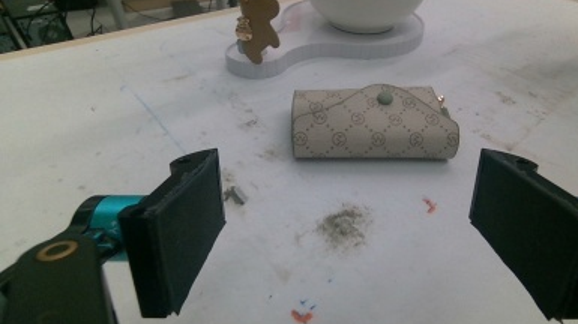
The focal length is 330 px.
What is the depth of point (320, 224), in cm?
17.5
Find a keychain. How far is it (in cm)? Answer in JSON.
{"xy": [257, 36], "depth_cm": 27.1}
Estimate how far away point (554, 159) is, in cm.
22.7
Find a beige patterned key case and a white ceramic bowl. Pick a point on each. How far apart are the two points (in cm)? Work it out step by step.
Beige patterned key case: at (379, 122), depth ≈ 20.5 cm
White ceramic bowl: at (364, 8), depth ≈ 31.5 cm
Offset across the image ≈ 12.5 cm
Depth offset = 31.5 − 20.5 = 11.0 cm
Straight-line distance = √(offset across the image² + depth offset²) = √(12.5² + 11.0²) = 16.7 cm
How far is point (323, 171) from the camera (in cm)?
20.7
